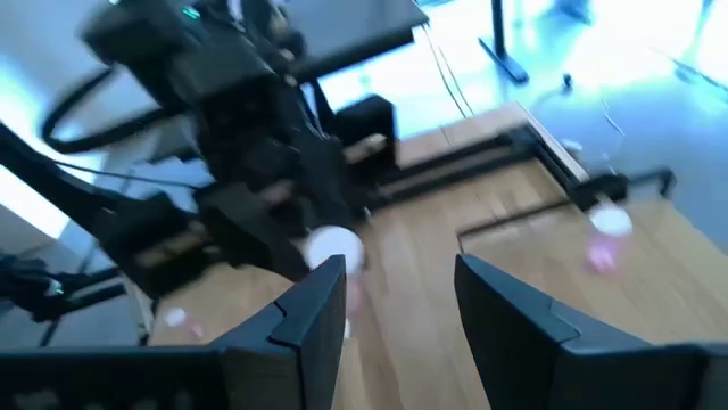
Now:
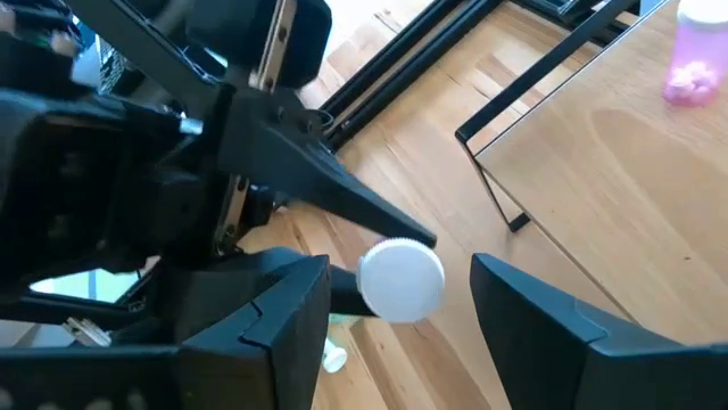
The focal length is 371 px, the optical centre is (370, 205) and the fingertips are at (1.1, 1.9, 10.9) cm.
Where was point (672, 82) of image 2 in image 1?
[591, 257]
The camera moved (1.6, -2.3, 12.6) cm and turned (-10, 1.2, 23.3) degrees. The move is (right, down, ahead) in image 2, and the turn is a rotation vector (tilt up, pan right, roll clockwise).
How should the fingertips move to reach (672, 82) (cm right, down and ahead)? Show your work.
Same point in image 1: (591, 257)
Lens distortion: small
Corrected for the turn = (591, 257) rotated by (10, -1.2, -23.3) degrees = (573, 104)
Disparity in x = 573 - 672 = -99 px
Pixels from centre = 573 - 370 = 203 px
Depth = (focal length * move right - pixels from centre * move ahead) / disparity = (371 * 1.6 - 203 * 12.6) / (-99) = (593.6 - 2557.8) / (-99) = -1964.2 / (-99) = 19.8 cm
Right of the camera: about 16.3 cm
Down from the camera: about -6.7 cm
From the fingertips = (right, down, depth) - fingertips = (16.3, -6.7, 19.8) - (1.1, 1.9, 10.9) = (15.2, -8.6, 8.9) cm
Would closing now pinch that exact spot? no
